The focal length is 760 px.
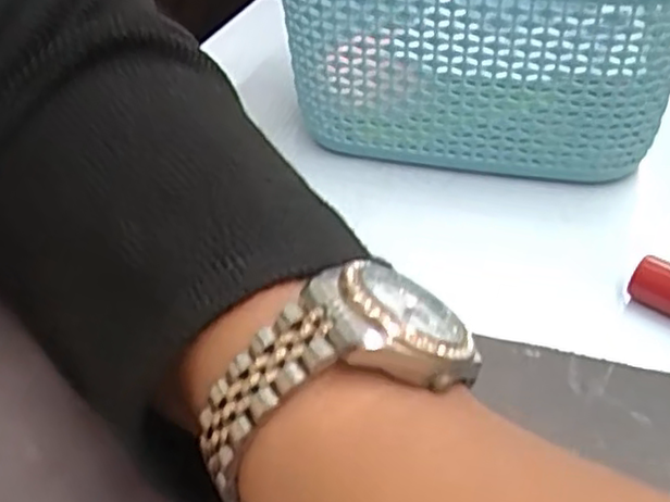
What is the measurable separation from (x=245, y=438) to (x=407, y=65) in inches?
7.46

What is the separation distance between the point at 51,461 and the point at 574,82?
21.3cm

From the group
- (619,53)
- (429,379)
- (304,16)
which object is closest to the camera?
(429,379)

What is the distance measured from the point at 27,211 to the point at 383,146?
0.486ft

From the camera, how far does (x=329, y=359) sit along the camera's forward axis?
13.4 centimetres

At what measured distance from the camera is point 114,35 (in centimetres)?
22.8

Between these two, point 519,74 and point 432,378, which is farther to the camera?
point 519,74

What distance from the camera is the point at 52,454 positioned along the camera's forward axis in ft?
0.665

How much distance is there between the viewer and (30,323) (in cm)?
24.1

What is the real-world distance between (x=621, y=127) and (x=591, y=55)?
1.27 inches

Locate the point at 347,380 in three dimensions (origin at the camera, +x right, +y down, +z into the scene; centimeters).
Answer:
(0.2, 2.3, 13.4)

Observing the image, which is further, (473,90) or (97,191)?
(473,90)

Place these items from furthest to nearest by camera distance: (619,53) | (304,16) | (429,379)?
(304,16), (619,53), (429,379)

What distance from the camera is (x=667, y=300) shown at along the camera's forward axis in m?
0.237

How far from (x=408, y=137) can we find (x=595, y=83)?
0.076 m

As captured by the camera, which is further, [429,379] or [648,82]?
[648,82]

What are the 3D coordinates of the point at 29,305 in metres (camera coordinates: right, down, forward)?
(-0.094, 0.017, 0.239)

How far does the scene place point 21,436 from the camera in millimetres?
207

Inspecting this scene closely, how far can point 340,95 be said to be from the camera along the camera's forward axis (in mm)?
307

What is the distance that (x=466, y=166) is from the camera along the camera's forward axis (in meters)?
0.313

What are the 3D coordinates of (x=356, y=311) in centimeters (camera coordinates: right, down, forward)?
(0.4, 1.1, 13.7)

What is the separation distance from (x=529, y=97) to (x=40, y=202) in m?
0.176

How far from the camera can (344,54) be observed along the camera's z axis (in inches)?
11.60
